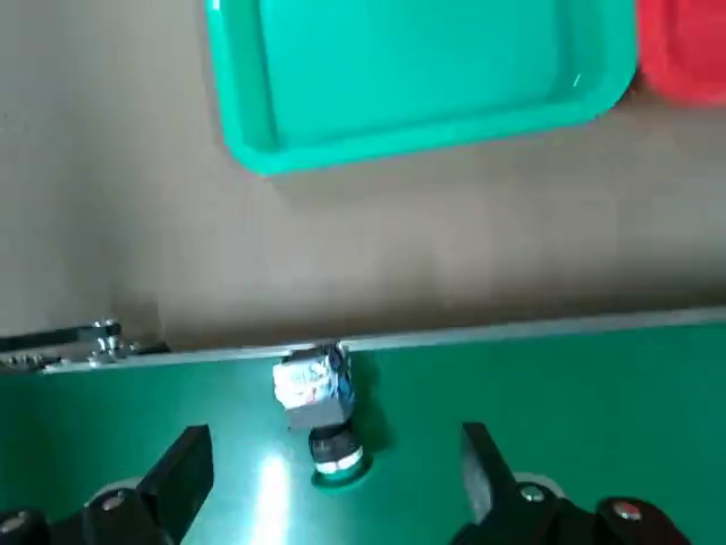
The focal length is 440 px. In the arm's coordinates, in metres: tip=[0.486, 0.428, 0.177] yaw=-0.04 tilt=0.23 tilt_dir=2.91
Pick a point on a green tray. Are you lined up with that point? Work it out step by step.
Green tray: pixel (419, 69)
Going straight down, the gripper lands at: (391, 355)
Offset right in the image ≈ 0.010 m
Offset up in the image ≈ 0.185 m
Image right, in the arm's axes = (cos(yaw), sin(yaw)) = (cos(-0.04), sin(-0.04)) = (0.999, -0.040)
Image up, in the arm's axes = (-sin(yaw), cos(yaw)) = (0.040, 0.999)
Move = offset right * image right + offset up * image up = 0.010 * (0.999, -0.040) + 0.185 * (0.040, 0.999) = (0.017, 0.184) m
New position = tip + move = (0.486, 0.428) + (0.017, 0.184) = (0.503, 0.612) m
Distance to move = sqrt(0.017^2 + 0.184^2) = 0.185 m
Lined up (within 0.02 m)? 0.185 >= 0.02, so no
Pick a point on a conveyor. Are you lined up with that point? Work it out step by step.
Conveyor: pixel (511, 386)
Going straight down, the gripper lands at: (391, 355)
Offset right in the image ≈ 0.067 m
Offset up in the image ≈ -0.015 m
Image right, in the arm's axes = (cos(yaw), sin(yaw)) = (cos(-0.04), sin(-0.04)) = (0.999, -0.040)
Image up, in the arm's axes = (-sin(yaw), cos(yaw)) = (0.040, 0.999)
Move = offset right * image right + offset up * image up = 0.067 * (0.999, -0.040) + (-0.015) * (0.040, 0.999) = (0.066, -0.018) m
New position = tip + move = (0.486, 0.428) + (0.066, -0.018) = (0.552, 0.410) m
Distance to move = sqrt(0.066^2 + (-0.018)^2) = 0.068 m
Lined up (within 0.02 m)? 0.068 >= 0.02, so no
